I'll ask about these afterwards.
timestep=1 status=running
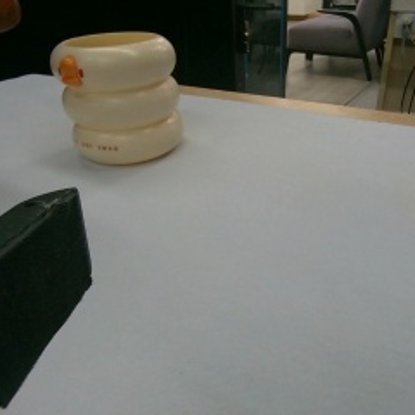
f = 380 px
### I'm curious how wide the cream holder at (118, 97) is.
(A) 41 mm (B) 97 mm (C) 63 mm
B

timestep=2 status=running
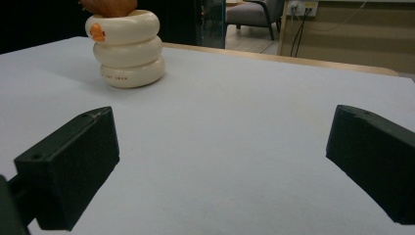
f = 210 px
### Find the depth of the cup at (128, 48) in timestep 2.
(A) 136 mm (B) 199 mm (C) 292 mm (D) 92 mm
C

